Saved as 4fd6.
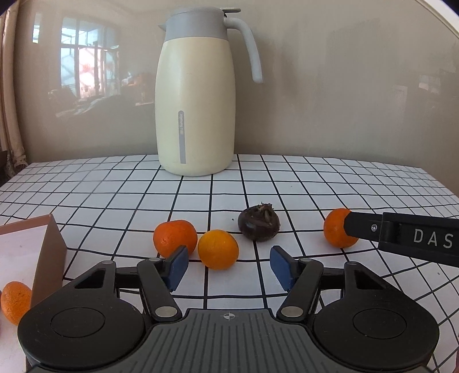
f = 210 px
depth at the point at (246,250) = 21cm
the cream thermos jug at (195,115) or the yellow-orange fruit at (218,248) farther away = the cream thermos jug
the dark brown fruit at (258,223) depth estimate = 21cm
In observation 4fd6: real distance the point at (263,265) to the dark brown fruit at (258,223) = 4cm
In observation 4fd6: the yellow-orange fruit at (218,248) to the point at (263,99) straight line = 35cm
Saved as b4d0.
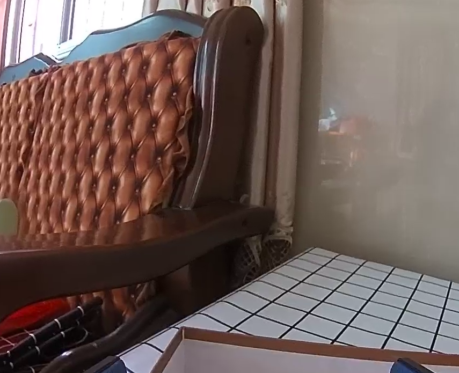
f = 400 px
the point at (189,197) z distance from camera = 59cm
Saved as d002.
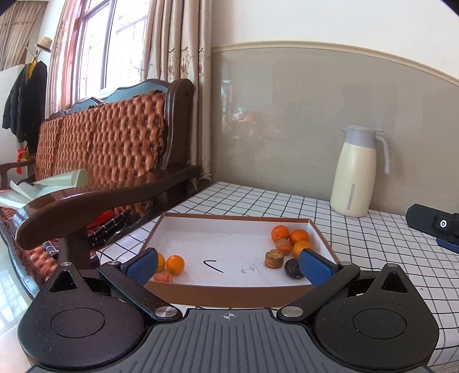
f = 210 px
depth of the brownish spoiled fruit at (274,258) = 37cm
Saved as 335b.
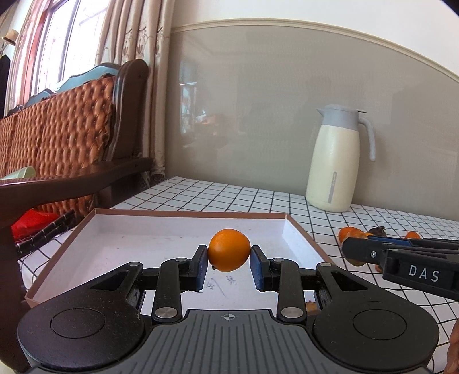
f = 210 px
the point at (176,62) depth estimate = 64cm
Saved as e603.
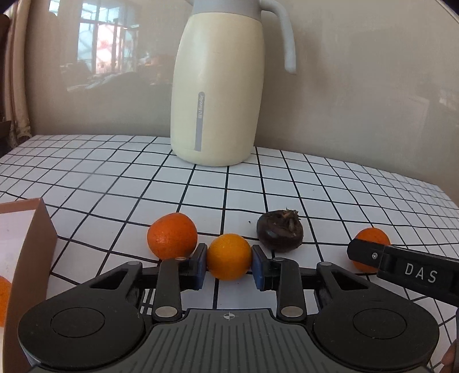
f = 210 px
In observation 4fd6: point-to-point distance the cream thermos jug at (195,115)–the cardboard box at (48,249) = 25cm
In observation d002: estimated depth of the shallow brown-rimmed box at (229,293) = 28cm
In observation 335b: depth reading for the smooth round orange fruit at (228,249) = 14cm
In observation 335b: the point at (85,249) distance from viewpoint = 26cm
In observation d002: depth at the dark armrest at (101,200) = 43cm
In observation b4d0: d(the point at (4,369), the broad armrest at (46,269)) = 24cm
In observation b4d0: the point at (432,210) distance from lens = 59cm
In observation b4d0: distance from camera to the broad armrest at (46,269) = 33cm
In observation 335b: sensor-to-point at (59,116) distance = 61cm
